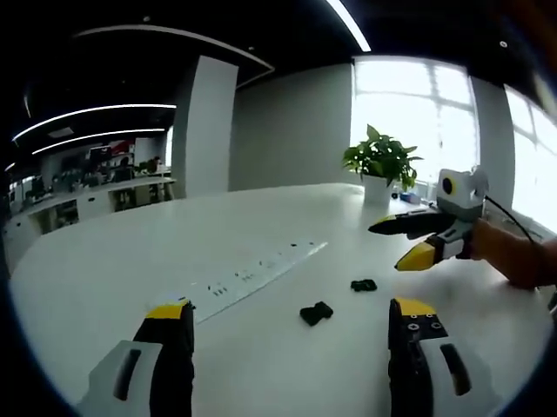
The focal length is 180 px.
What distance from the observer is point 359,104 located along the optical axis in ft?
6.71

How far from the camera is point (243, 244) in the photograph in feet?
1.01

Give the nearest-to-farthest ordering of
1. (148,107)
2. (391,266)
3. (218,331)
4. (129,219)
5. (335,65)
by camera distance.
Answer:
(218,331) < (391,266) < (129,219) < (335,65) < (148,107)

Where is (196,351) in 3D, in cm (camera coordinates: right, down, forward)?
(-7.3, 10.7, 10.6)

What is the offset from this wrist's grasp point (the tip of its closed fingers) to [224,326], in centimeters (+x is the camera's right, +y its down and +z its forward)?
(-5.4, 4.8, 1.5)

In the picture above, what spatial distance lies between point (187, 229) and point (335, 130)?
2360 mm

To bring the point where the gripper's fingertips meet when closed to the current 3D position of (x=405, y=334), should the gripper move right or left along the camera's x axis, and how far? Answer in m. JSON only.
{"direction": "right", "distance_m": 0.057}

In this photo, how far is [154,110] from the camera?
3.33 meters

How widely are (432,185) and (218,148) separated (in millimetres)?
2533

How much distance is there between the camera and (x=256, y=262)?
25.4cm

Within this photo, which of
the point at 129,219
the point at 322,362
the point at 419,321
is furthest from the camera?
the point at 129,219

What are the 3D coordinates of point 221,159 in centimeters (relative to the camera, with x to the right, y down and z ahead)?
(-92.5, -83.2, 241.2)

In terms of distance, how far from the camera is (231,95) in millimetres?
2237

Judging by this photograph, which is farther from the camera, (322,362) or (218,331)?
(218,331)

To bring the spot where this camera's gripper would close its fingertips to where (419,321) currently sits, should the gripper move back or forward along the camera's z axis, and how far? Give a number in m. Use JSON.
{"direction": "back", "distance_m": 0.060}

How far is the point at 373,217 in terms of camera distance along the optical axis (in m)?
0.54

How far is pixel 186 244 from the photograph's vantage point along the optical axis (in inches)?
11.10

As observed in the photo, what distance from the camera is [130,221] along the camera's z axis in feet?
1.12

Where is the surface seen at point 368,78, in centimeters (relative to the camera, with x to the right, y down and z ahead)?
(114.7, -195.5, 183.7)

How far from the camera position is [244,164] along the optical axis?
3186mm

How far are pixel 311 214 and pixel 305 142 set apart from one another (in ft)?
7.25

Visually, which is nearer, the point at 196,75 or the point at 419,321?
the point at 419,321

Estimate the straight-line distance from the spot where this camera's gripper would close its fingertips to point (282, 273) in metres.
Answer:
0.11

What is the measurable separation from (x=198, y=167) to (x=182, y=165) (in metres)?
0.23

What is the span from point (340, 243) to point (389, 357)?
0.791ft

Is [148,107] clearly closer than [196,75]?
No

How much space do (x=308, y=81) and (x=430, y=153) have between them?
1993mm
